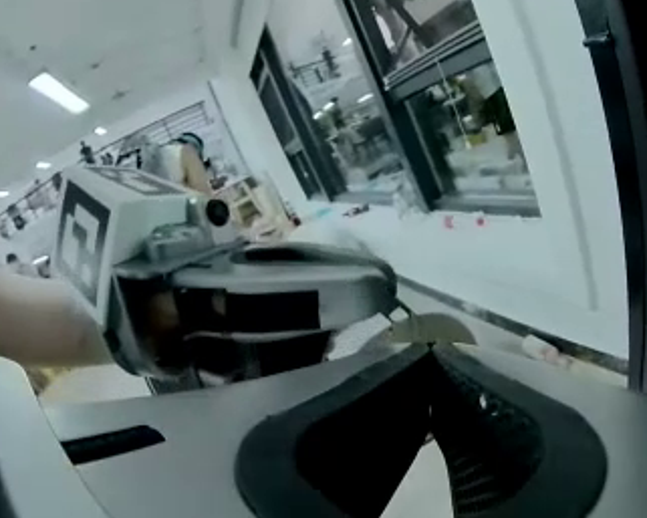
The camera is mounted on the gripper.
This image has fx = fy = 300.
Query: If I'm looking through this camera, how far away is point (240,192) in cm?
Result: 437.8 cm
Query: How far does point (492,281) lie from the point of view of this shot in cm?
Result: 95.9 cm
Query: Please determine whether point (339,23) is closer to the camera than point (460,111). Answer yes or no.
Result: no
Query: Is point (541,150) or point (521,178) the nearer one?
Result: point (541,150)
